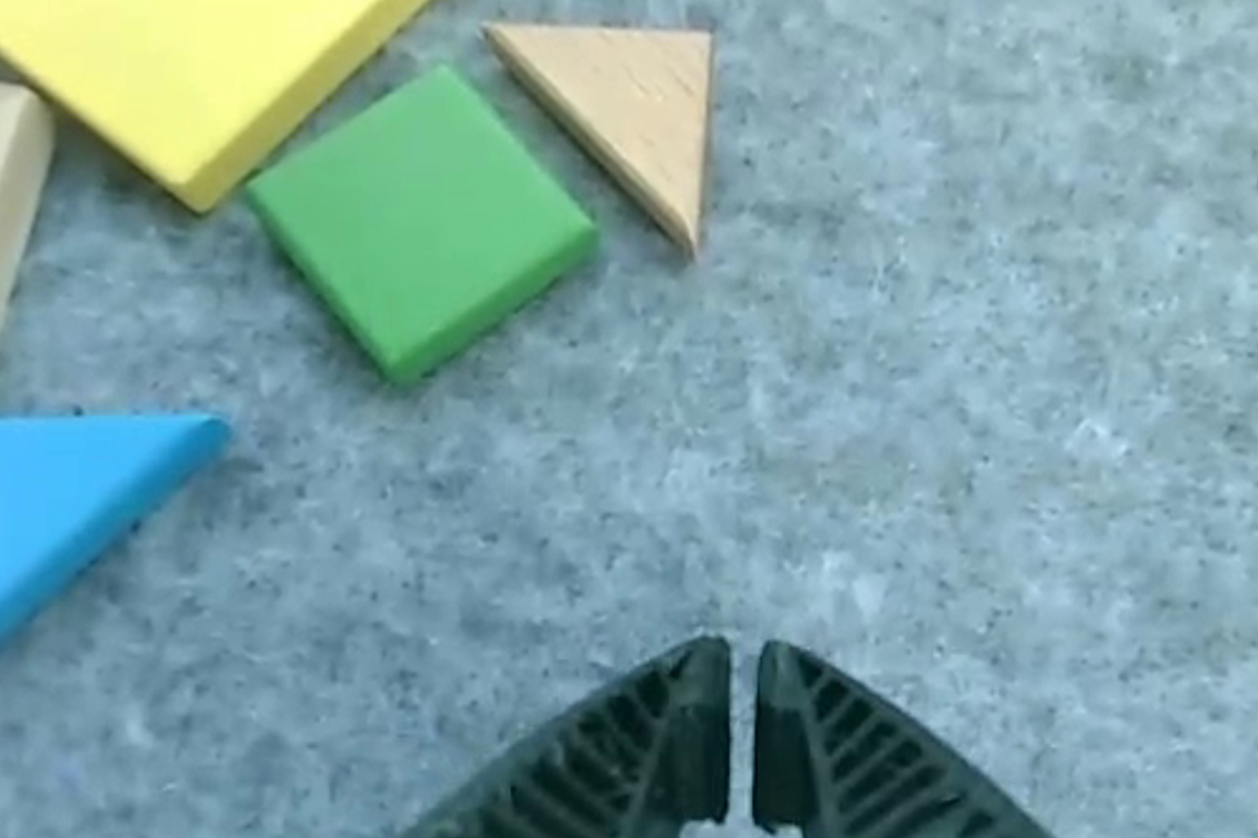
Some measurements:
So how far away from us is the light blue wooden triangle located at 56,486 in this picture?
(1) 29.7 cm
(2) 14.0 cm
2
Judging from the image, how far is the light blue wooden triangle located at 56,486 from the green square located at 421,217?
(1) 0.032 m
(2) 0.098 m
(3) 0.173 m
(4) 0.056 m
4
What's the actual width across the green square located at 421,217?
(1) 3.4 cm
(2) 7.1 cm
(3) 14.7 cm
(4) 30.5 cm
1
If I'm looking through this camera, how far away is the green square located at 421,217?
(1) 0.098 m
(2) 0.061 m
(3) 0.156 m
3
